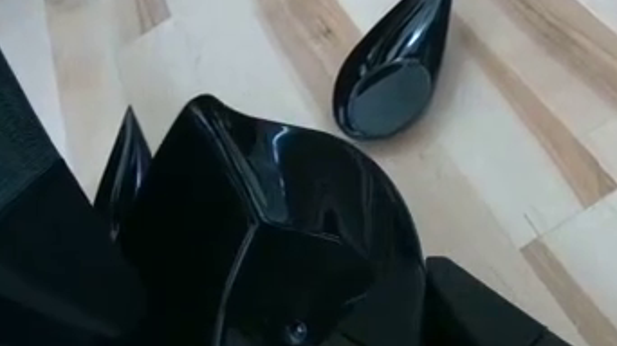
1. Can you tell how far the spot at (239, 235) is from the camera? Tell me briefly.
Roughly 13.3 cm from the viewpoint.
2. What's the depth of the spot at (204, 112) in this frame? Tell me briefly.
About 15.0 cm from the camera.
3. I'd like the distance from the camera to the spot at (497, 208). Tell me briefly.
Roughly 22.0 cm from the viewpoint.
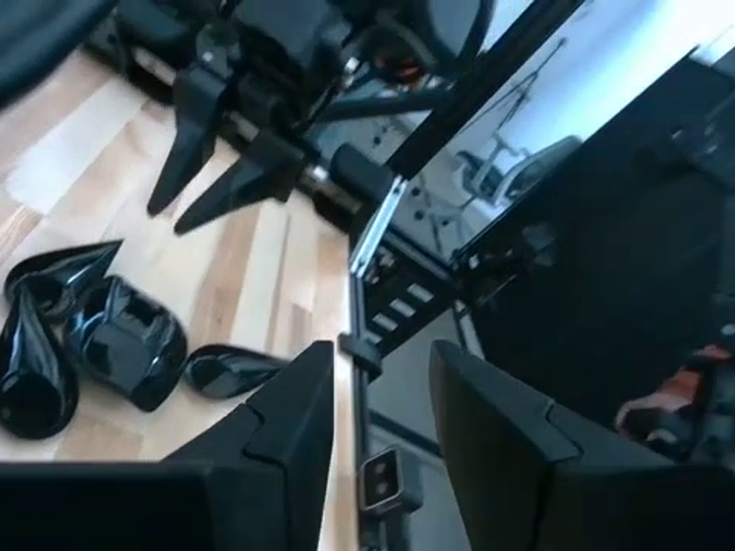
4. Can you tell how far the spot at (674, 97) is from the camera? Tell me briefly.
Roughly 248.1 cm from the viewpoint.
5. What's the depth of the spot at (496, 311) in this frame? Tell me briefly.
About 286.6 cm from the camera.
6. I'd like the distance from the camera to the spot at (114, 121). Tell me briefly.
Roughly 52.1 cm from the viewpoint.
